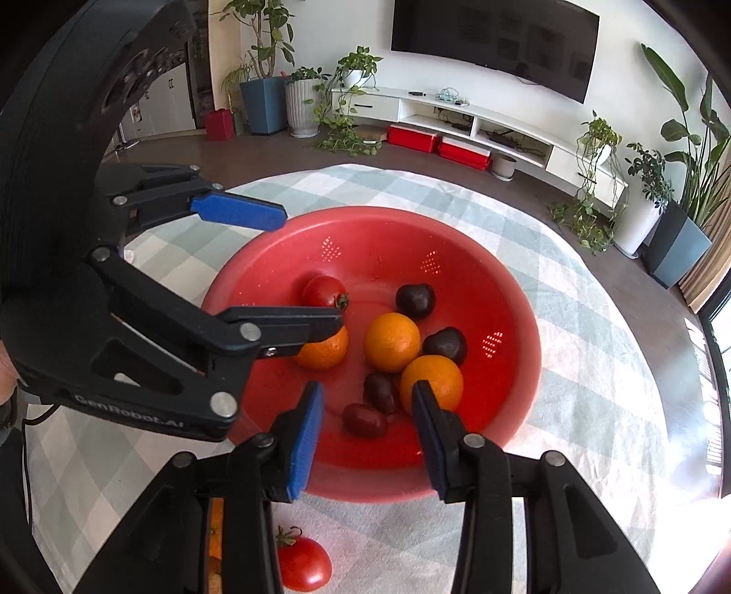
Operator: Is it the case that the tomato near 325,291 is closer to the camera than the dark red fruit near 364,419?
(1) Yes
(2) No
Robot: 2
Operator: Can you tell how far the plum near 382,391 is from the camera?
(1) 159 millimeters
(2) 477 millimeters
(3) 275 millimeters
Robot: 1
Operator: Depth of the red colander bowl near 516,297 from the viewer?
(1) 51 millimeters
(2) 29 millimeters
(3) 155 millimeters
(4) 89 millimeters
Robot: 3
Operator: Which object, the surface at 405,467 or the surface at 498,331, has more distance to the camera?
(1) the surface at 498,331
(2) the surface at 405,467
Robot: 1
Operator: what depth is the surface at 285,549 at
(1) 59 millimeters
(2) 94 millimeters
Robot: 2
